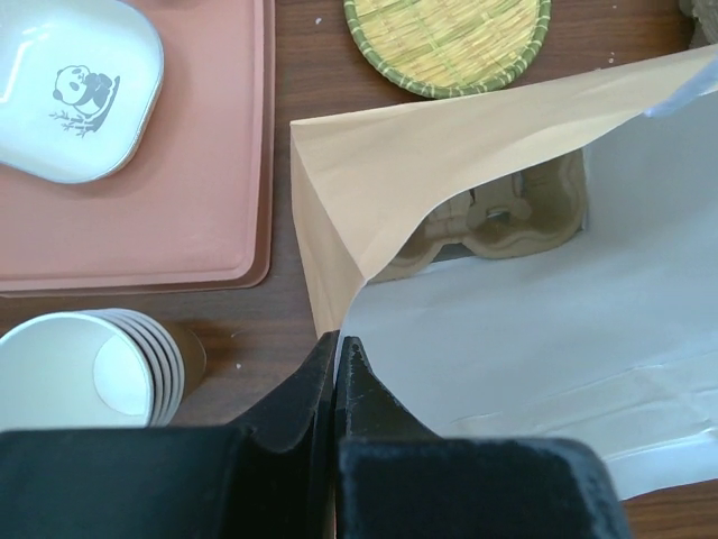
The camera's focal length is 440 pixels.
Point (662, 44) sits 40.3 cm from the camera.
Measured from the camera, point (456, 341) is 37.3 cm away.
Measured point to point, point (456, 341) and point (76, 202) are 33.2 cm apart.
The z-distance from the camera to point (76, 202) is 34.9 cm.
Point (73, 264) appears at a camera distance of 34.6 cm.
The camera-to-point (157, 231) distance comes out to 35.2 cm.
